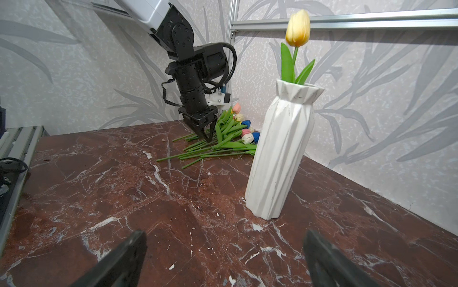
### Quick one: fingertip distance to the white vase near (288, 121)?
0.202 meters

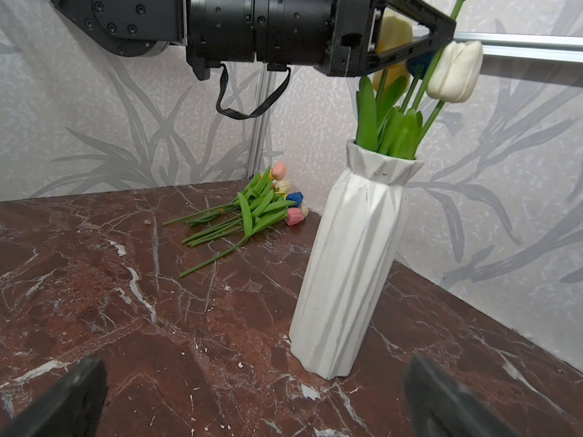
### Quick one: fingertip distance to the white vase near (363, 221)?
0.220 meters

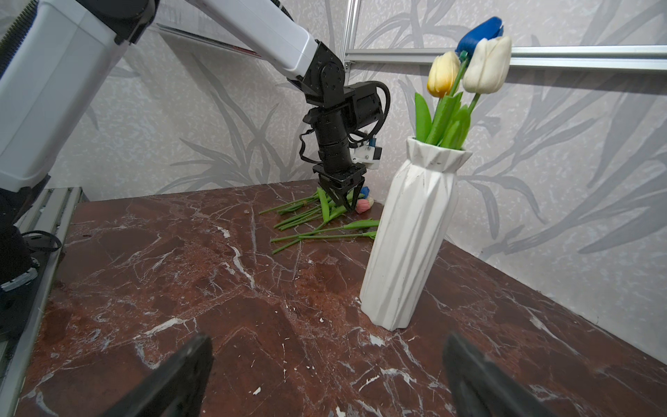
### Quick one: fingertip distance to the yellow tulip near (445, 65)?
0.291 meters

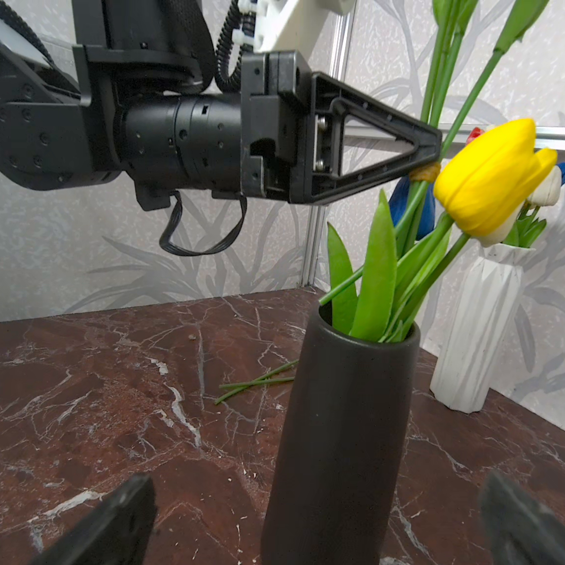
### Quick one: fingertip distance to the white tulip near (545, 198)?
0.445 meters

